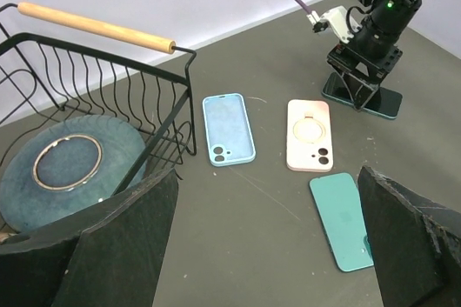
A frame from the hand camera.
What width must the gripper clear to close on the pale pink silicone case at (309, 131)? Give it in m. Just the number.

0.075

What width must the gripper clear to close on the light blue rectangular silicone case at (226, 119)? Give it in m. Just the number.

0.076

please estimate depth for the phone at (384, 105)
Give it in m. Just the number.

0.636

